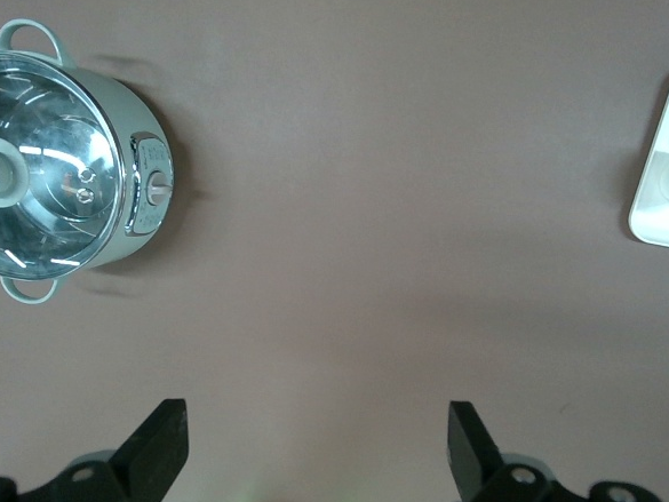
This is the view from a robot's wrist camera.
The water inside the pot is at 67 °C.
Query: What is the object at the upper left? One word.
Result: Pot
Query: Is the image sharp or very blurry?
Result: The image is fairly sharp.
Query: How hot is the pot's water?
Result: The water in the pot is at 67 °C.
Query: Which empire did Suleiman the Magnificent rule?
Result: Suleiman the Magnificent ruled the Ottoman Empire.
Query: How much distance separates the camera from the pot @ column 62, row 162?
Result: 53.5 centimeters.
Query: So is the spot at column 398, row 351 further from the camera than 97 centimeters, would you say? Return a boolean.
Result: False
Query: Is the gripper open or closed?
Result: The gripper is open.
